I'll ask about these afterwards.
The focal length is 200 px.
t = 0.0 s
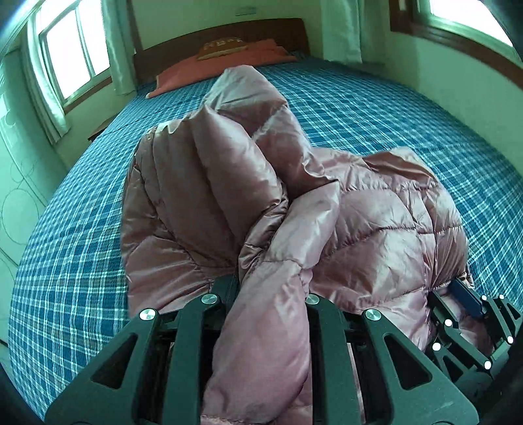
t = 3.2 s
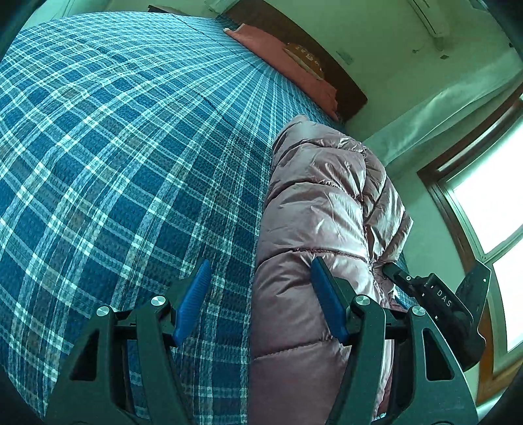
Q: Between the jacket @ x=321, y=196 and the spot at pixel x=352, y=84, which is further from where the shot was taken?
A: the spot at pixel x=352, y=84
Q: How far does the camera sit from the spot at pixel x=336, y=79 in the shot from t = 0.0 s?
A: ~619 millimeters
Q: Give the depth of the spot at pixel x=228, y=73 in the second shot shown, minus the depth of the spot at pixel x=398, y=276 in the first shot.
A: 268 millimeters
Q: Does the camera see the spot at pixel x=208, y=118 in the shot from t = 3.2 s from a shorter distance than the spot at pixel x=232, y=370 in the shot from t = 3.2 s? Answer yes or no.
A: no
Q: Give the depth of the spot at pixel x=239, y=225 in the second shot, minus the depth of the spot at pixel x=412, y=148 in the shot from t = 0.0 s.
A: -93 millimeters
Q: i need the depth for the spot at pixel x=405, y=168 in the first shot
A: ~218 millimeters
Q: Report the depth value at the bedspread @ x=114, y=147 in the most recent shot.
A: ~128 millimeters
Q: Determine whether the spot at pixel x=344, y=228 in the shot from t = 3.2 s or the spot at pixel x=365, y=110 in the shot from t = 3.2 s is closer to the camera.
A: the spot at pixel x=344, y=228 in the shot from t = 3.2 s
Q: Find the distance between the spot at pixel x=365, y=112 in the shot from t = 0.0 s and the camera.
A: ~393 millimeters
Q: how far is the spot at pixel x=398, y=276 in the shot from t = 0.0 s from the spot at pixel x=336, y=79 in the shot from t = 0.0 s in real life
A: ~771 millimeters
